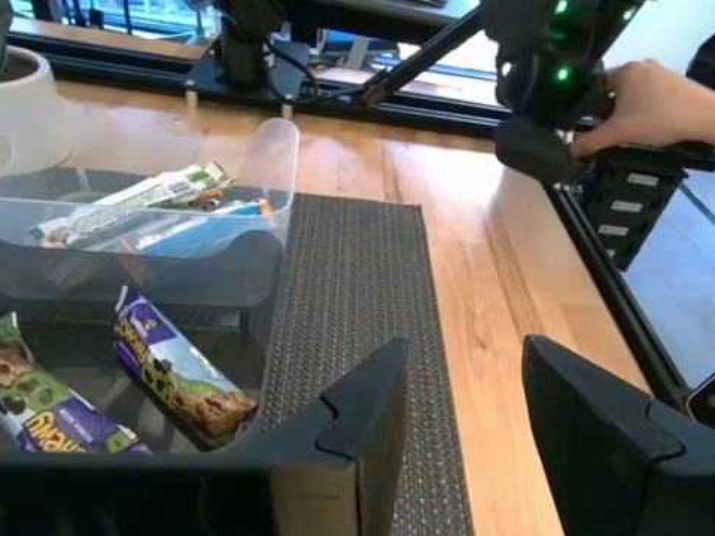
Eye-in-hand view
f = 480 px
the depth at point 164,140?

approximately 514 millimeters

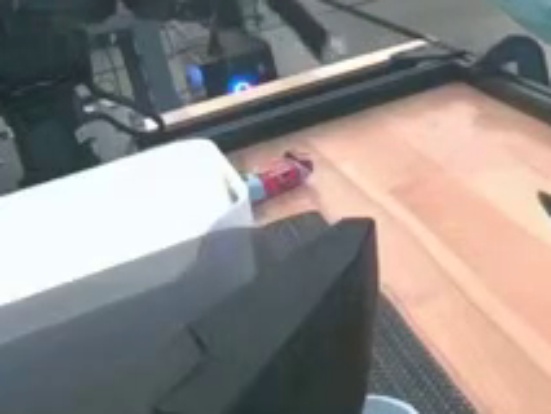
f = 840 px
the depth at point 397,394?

approximately 391 millimeters

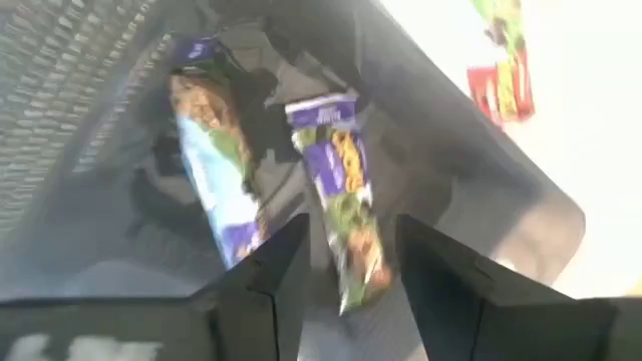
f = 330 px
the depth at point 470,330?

approximately 65 millimeters

